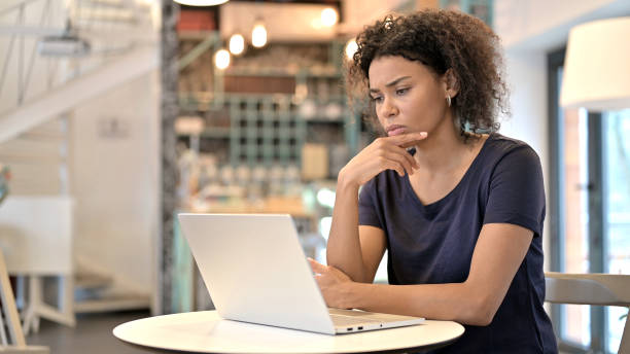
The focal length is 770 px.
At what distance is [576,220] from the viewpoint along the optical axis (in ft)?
17.5

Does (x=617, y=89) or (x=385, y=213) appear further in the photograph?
(x=617, y=89)

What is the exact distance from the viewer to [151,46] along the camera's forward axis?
26.2 feet

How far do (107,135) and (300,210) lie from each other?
9.90 ft

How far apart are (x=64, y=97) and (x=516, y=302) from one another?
20.9 feet

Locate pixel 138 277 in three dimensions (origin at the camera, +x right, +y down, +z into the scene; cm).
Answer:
(-196, 112, 860)

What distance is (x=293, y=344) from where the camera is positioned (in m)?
1.26

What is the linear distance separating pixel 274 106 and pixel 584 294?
29.0ft

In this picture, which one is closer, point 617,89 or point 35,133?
point 617,89

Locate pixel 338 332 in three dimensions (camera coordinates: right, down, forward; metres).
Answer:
(0.04, 0.27, 1.33)

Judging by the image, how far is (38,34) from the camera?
6516 millimetres

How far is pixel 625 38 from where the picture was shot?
3.05 metres

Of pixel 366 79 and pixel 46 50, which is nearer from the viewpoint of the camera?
pixel 366 79

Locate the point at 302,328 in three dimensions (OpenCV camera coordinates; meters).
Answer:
(-0.02, 0.27, 1.38)

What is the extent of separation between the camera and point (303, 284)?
1283 millimetres

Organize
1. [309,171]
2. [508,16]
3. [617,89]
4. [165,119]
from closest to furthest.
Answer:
[617,89] < [508,16] < [165,119] < [309,171]

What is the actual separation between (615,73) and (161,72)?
158 inches

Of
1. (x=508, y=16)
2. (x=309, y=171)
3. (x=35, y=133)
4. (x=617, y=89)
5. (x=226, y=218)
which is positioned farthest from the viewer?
(x=309, y=171)

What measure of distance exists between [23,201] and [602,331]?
476 centimetres

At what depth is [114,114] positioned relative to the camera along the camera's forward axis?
8.68 meters

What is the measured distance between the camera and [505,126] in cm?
543

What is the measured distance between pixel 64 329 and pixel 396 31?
5.49m

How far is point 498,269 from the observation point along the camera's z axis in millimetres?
1538
